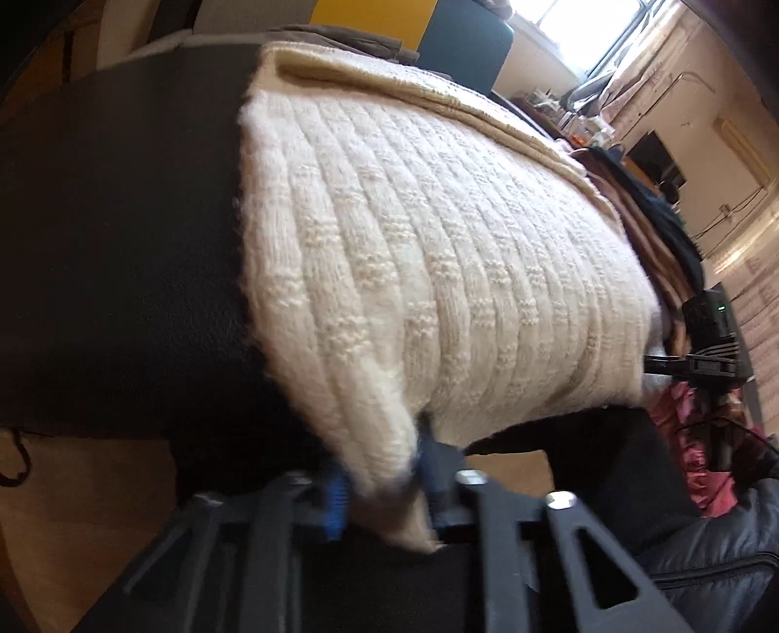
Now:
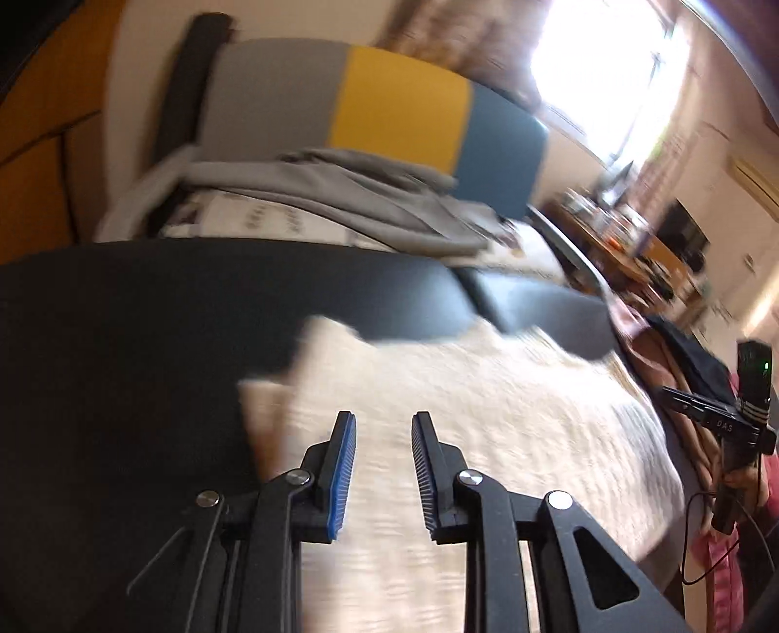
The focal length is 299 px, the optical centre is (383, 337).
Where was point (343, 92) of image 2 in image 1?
out of view
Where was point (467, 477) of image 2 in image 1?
on the gripper
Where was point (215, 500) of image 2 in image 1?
on the gripper
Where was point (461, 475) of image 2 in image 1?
on the gripper
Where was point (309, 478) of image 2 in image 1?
on the gripper
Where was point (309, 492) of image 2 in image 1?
on the gripper
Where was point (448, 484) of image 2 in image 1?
on the gripper
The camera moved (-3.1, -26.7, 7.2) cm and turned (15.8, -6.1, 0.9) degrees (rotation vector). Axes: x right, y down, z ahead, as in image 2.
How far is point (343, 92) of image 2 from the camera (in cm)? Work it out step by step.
Match in image 1: out of view, so can't triangulate
Depth by eye ≈ 61.0 cm
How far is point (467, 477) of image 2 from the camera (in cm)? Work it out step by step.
Match in image 1: it moves with the camera, so can't triangulate
Depth by eye ≈ 7.7 cm
